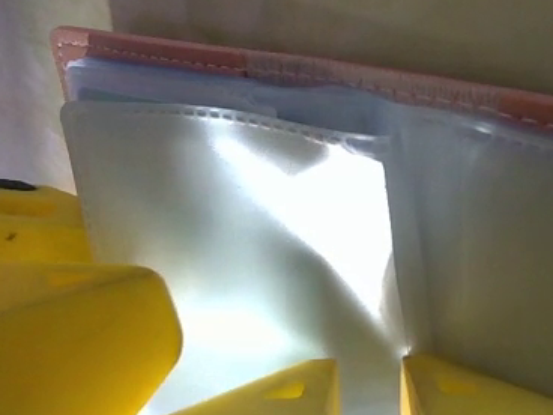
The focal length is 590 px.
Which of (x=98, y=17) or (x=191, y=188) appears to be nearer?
(x=191, y=188)

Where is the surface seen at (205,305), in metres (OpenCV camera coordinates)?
(-0.013, 0.019, 0.119)

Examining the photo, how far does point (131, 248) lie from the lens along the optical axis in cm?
11.5

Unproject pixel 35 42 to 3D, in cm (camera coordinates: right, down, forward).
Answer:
(-6.4, -4.4, 16.3)

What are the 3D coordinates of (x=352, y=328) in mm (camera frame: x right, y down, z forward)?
(13, 20, 99)

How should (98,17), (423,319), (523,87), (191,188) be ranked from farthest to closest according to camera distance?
(98,17)
(191,188)
(423,319)
(523,87)

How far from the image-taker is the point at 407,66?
0.249 feet

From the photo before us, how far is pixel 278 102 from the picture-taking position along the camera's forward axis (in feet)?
0.295

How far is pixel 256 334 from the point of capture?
11.5 cm

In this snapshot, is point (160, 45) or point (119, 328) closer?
point (119, 328)

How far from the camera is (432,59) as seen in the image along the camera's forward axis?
0.239 feet

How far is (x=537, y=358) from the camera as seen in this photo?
7.4cm

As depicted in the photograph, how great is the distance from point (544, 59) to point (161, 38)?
78 mm

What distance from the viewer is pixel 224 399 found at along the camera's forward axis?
0.080 metres

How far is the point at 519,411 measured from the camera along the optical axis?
0.070 metres

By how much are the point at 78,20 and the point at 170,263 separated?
64 mm

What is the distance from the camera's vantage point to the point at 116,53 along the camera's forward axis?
0.399ft

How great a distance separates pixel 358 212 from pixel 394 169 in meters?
0.010

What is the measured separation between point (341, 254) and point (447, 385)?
0.025 metres

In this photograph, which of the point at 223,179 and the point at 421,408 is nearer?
the point at 421,408

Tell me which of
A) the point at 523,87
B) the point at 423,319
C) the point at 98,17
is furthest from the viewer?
the point at 98,17
